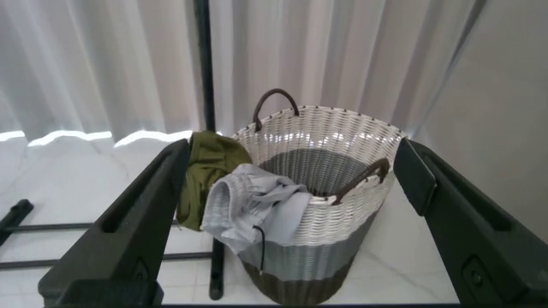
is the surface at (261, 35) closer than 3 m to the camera Yep
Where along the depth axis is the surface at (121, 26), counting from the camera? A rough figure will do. 115 cm
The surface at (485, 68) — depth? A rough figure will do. 100 cm
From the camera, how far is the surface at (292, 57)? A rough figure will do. 127 cm
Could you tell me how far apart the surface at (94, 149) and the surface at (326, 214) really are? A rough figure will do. 127 cm
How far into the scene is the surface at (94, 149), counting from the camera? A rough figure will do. 134 cm
